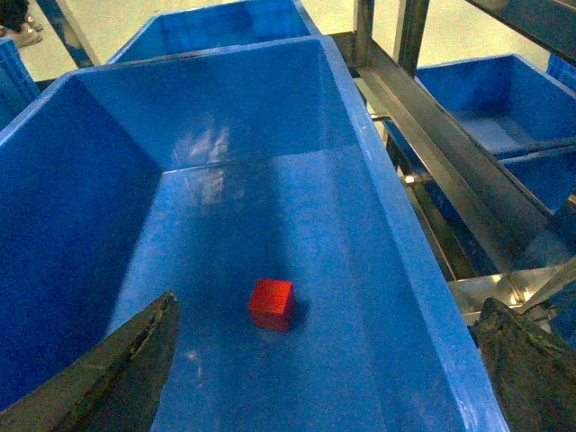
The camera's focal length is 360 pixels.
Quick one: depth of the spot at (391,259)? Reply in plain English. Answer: The depth is 8.4 inches.
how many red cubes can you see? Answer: There is one red cube.
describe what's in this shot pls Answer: A gripper's dark, blurry fingers are over a blue bin with a small object in it, with metal rails and other blue bins around.
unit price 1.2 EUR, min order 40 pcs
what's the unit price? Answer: 1.2 EUR
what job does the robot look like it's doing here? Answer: Probably picking from a bin
